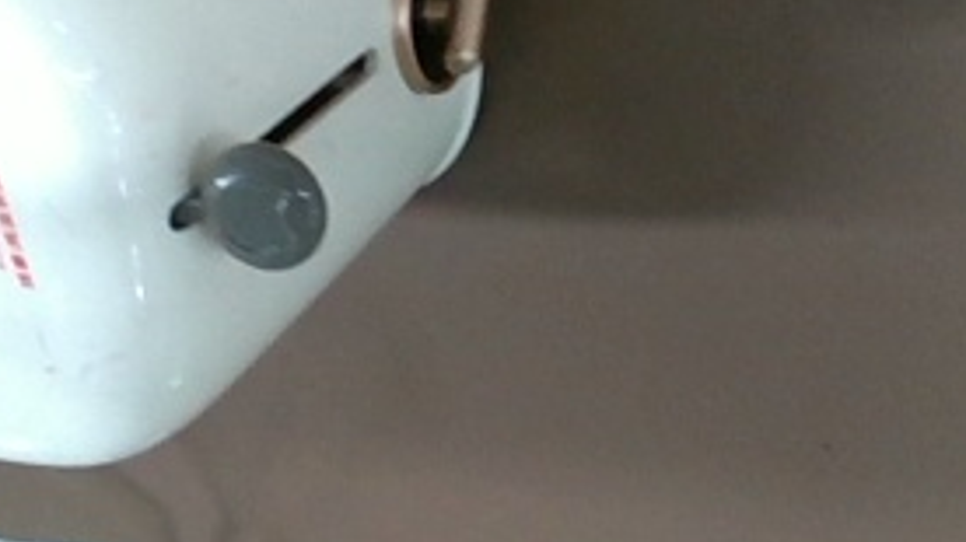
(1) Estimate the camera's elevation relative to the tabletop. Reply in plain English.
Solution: The camera is at 32.2cm.
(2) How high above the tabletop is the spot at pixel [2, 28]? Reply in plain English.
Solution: It's 15.8cm up.
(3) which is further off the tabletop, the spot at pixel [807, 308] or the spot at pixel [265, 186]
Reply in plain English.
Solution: The spot at pixel [265, 186] is higher.
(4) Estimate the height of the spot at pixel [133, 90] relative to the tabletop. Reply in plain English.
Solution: Its height is 14.7cm.
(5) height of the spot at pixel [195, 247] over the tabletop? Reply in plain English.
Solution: It's 14.5cm up.
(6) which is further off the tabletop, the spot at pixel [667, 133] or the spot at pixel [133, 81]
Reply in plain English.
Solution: The spot at pixel [133, 81] is higher.
